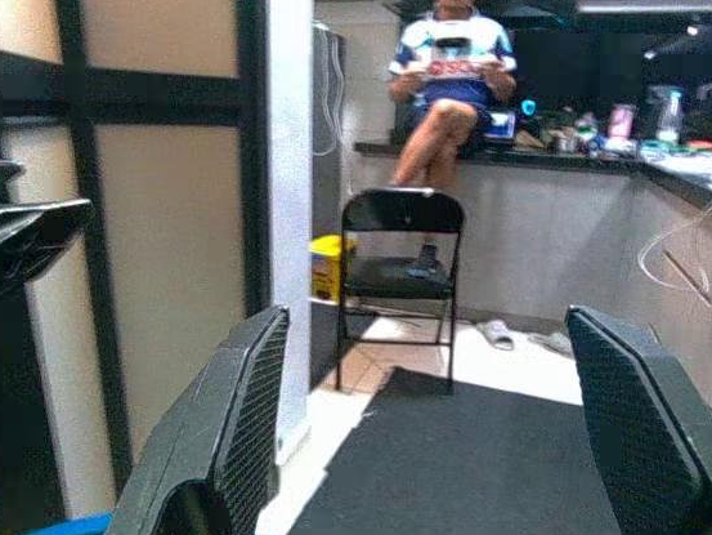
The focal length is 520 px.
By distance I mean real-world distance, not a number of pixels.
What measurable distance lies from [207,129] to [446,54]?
1.127m

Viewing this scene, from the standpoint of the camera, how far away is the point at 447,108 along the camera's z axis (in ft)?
5.141

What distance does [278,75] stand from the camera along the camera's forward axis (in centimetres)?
98.1

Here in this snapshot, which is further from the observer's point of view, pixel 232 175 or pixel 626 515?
pixel 232 175

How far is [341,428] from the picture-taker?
1430 mm

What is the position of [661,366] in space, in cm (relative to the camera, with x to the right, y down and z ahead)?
(4.9, 1.6, 8.1)

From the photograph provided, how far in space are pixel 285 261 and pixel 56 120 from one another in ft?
1.623

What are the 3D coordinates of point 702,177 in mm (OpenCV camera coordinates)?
(858, -223, 1233)

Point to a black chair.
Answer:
(394, 215)

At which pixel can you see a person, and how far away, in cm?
(452, 67), 173.6 cm

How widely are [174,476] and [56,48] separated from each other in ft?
2.736

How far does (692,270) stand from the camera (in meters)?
1.158

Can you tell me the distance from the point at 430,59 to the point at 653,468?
72.94 inches

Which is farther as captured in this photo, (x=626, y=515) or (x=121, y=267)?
(x=121, y=267)

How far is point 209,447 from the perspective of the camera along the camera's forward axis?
0.237ft

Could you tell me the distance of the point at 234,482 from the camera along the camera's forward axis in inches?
2.97

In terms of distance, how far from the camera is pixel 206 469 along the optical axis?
70mm

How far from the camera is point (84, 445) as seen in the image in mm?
862

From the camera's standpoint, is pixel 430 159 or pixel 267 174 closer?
pixel 267 174
